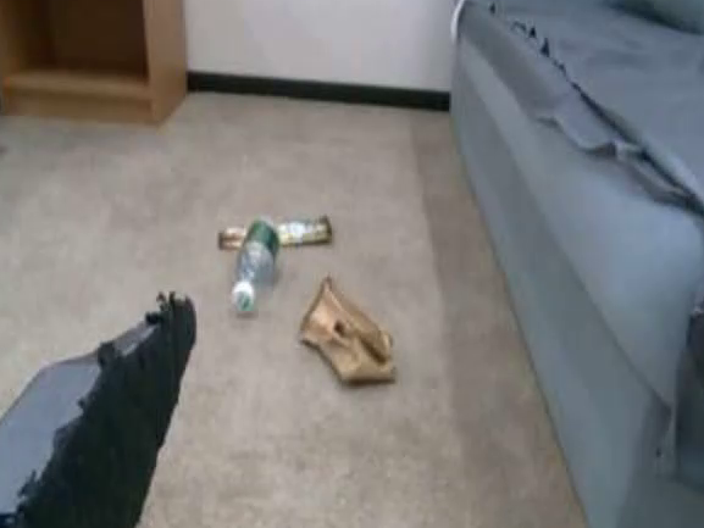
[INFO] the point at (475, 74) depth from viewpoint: 1.250 metres
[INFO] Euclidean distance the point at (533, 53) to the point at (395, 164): 0.644 metres
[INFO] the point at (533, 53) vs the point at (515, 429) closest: the point at (515, 429)
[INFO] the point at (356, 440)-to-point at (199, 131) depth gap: 0.886 metres
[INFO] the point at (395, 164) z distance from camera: 1.517 metres
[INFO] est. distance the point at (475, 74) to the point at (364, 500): 0.810 metres
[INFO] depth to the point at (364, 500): 0.658 metres
